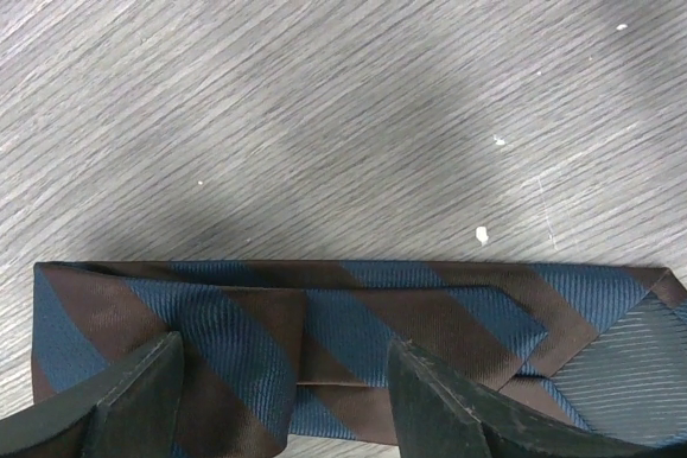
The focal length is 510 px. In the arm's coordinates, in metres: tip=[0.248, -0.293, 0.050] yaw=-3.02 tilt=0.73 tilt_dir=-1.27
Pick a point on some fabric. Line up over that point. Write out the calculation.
Fabric: at (590, 341)
Spot straight below the gripper: (283, 345)
Error right in the picture ≈ 0.095 m
Error up in the picture ≈ 0.000 m
Picture right, in the arm's axes = (cos(yaw), sin(yaw)) = (cos(-3.02), sin(-3.02)) = (-0.993, -0.121)
Picture up, in the arm's axes = (-sin(yaw), cos(yaw)) = (0.121, -0.993)
Move = error right × picture right + error up × picture up = 0.095 × (-0.993, -0.121) + 0.000 × (0.121, -0.993) = (-0.094, -0.011) m
Target = tip + move = (0.248, -0.293) + (-0.094, -0.011) = (0.154, -0.304) m
Length of the move = √((-0.094)² + (-0.011)²) = 0.095 m
Lined up before the move (within 0.02 m)? 0.095 ≥ 0.02, so no
